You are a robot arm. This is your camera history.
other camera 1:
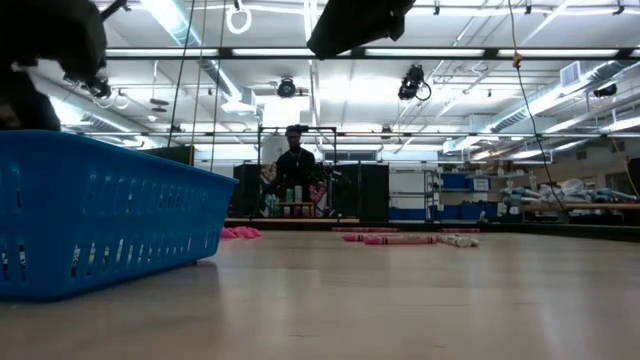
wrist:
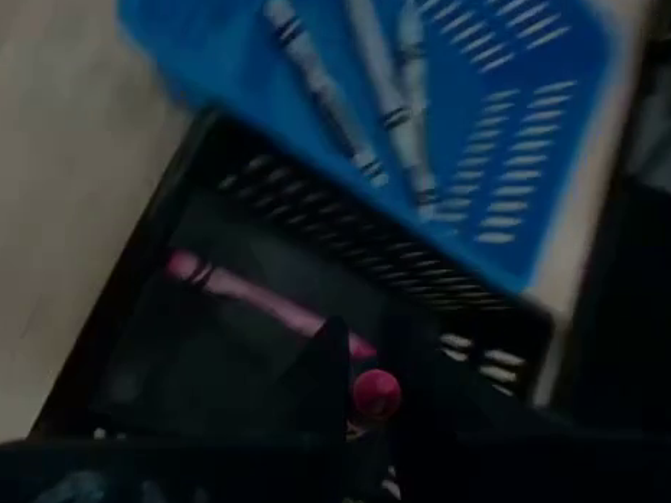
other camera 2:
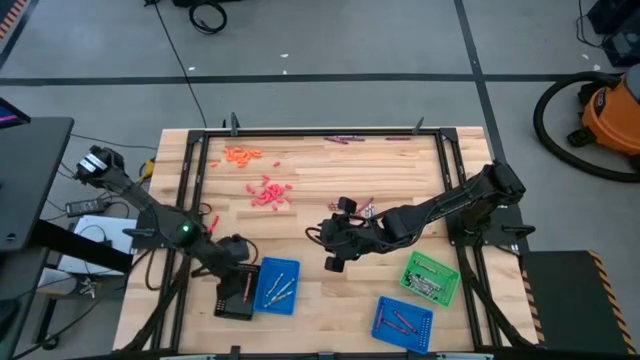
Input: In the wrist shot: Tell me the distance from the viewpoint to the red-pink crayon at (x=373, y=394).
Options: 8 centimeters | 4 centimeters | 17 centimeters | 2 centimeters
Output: 8 centimeters
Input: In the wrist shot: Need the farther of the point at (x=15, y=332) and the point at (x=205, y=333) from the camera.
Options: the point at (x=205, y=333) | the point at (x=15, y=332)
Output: the point at (x=205, y=333)
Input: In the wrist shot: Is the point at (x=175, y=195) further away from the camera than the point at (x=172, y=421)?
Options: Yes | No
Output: No
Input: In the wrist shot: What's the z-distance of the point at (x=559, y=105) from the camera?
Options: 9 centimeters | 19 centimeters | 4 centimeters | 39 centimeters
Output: 19 centimeters
